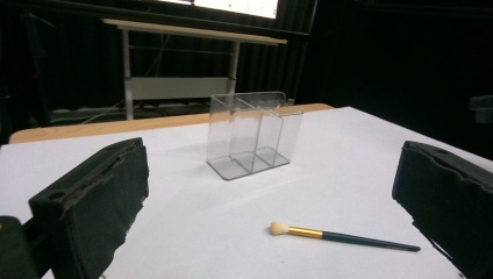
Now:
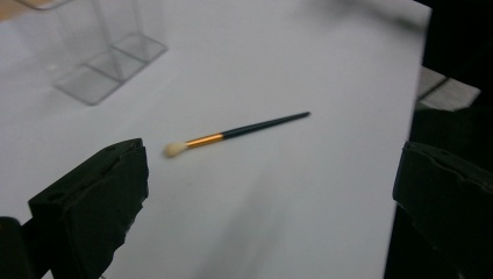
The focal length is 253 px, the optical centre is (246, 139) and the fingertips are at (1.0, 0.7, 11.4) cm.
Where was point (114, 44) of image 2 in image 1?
[256, 150]
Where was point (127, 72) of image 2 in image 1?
[256, 168]
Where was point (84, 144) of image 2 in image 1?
[210, 201]
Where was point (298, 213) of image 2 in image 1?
out of view
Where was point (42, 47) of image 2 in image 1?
[214, 140]
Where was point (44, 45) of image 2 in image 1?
[216, 139]
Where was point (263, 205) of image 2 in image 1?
out of view
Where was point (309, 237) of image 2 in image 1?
out of view
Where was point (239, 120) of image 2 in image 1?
[340, 228]
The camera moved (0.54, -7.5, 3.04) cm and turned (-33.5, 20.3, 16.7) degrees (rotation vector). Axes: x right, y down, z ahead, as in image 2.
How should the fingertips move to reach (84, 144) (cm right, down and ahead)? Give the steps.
Match in image 1: (210, 201)
Lens distortion: small
Corrected for the turn = (210, 201) rotated by (33.5, -20.3, -16.7) degrees = (106, 72)
Shift in y = 72 - 144 = -72 px
Pixels from centre = 72 - 139 = -67 px
Depth = (focal length · move down - pixels from centre · move ahead) / shift = (253 · (-7.5) - (-67) · 3.04) / (-72) = (-1897.5 - (-203.68)) / (-72) = -1693.82 / (-72) = 23.5 cm
Right of the camera ≈ -15.2 cm
Down from the camera ≈ 0.5 cm
Offset = (right, down, depth) - fingertips = (-15.2, 0.5, 23.5) - (1.0, 0.7, 11.4) = (-16.2, -0.2, 12.1) cm
Between the fingers? no
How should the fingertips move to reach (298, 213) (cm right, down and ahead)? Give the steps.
Match in image 1: out of view, so can't triangulate
Depth ≈ 22.8 cm
Right of the camera = (x - centre x) · depth / focal length = (298 - 246) · 22.8 / 253 = 4.7 cm
Down from the camera = (y - centre y) · depth / focal length = (213 - 139) · 22.8 / 253 = 6.7 cm
Offset = (right, down, depth) - fingertips = (4.7, 6.7, 22.8) - (1.0, 0.7, 11.4) = (3.7, 6.0, 11.4) cm
Between the fingers? no
